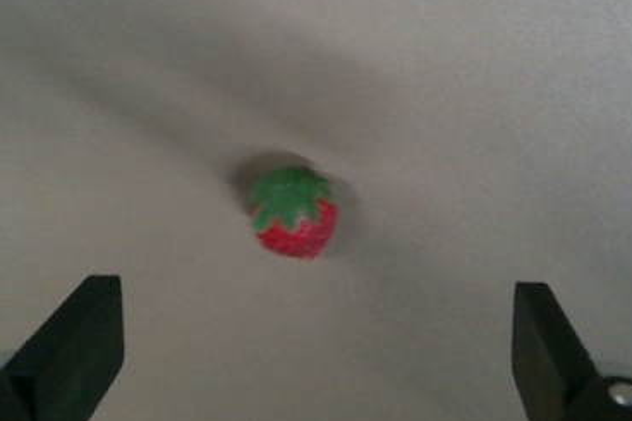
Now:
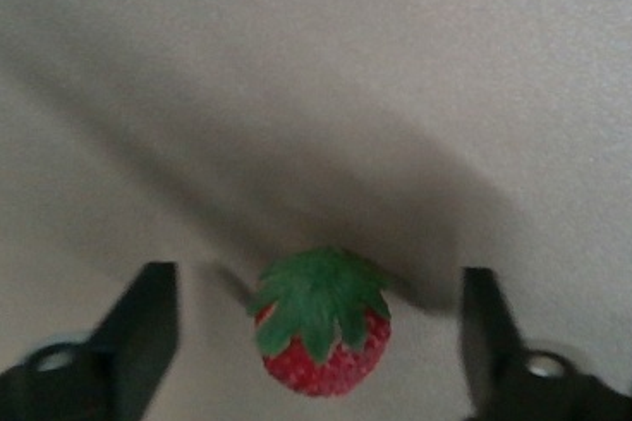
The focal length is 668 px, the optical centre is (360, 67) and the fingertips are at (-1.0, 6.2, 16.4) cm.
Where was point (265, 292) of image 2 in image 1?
[252, 198]
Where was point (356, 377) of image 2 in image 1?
[320, 241]
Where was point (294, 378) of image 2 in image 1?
[279, 246]
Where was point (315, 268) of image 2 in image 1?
[283, 180]
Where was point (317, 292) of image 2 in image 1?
[286, 194]
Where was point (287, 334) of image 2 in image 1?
[270, 219]
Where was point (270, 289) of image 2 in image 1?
[255, 196]
